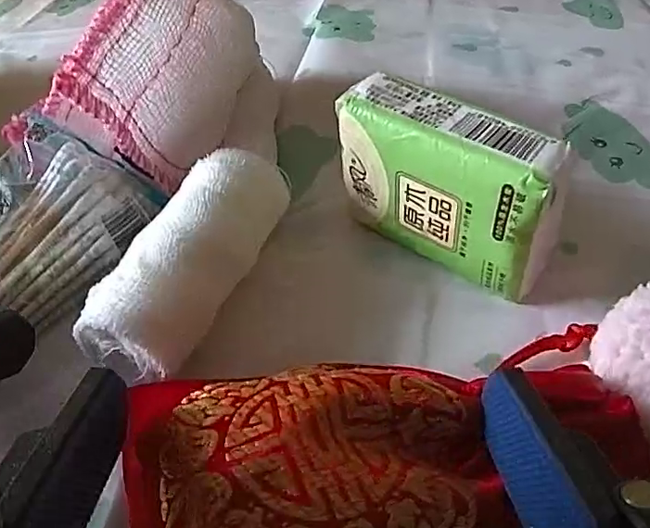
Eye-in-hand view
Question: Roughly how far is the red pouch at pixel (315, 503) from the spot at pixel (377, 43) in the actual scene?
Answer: 26 centimetres

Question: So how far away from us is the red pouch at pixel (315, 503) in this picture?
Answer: 10 centimetres

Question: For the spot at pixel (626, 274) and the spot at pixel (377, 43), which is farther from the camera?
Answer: The spot at pixel (377, 43)

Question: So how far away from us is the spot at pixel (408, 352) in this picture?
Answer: 16 centimetres

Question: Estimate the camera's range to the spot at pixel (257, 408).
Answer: 11 centimetres

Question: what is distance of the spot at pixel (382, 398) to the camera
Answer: 11 centimetres

